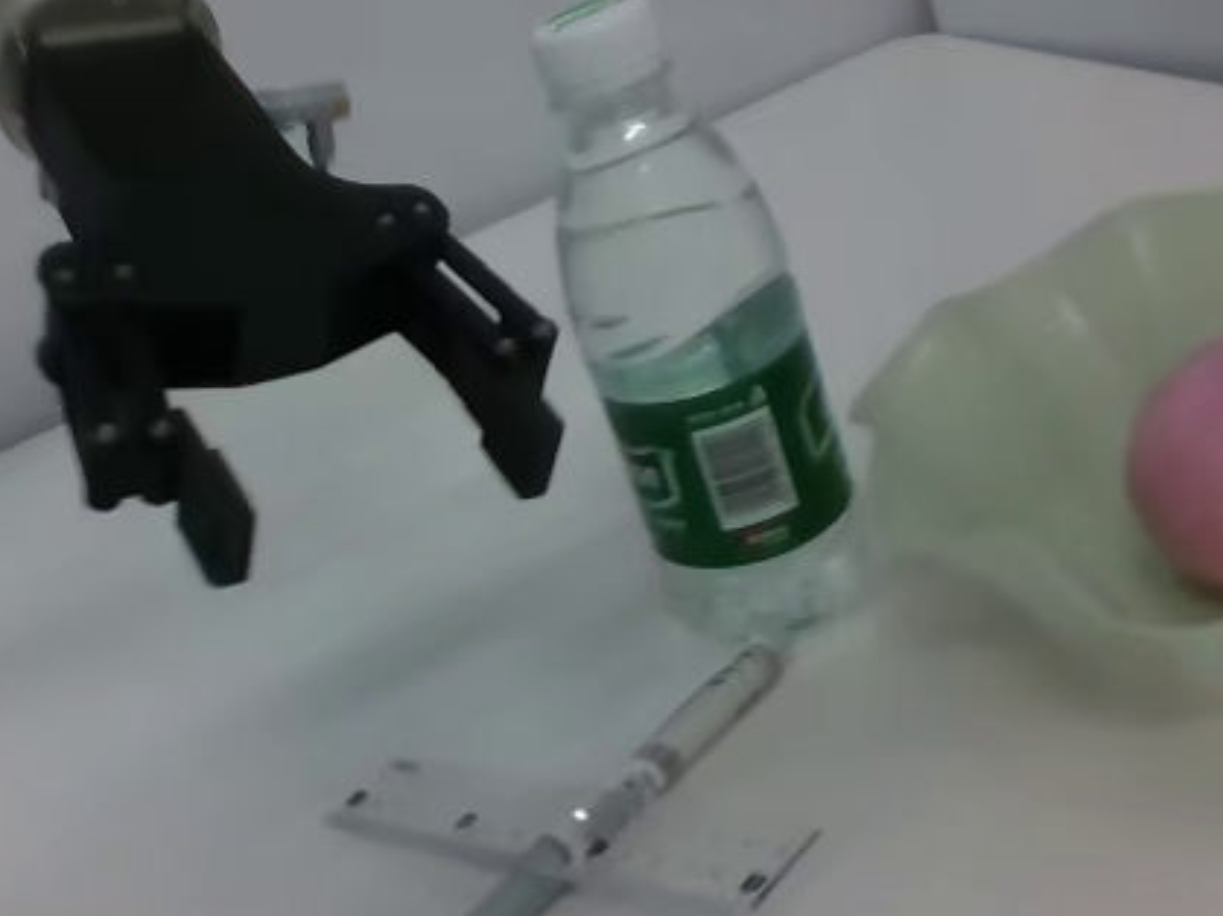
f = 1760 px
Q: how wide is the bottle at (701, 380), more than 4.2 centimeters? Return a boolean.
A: true
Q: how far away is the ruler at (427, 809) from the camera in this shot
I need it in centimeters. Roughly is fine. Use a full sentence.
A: The ruler at (427, 809) sits 47 centimeters from the camera.
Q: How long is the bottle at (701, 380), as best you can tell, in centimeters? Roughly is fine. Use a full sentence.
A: From one end to the other, the bottle at (701, 380) is roughly 18 centimeters.
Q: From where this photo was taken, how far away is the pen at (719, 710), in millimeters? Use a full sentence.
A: The distance from the camera to the pen at (719, 710) is 458 millimeters.
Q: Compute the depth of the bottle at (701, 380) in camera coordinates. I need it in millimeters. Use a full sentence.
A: The distance from the camera to the bottle at (701, 380) is 450 millimeters.
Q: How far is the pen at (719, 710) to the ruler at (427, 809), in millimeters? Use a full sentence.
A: The estimated distance from the ruler at (427, 809) to the pen at (719, 710) is 82 millimeters.
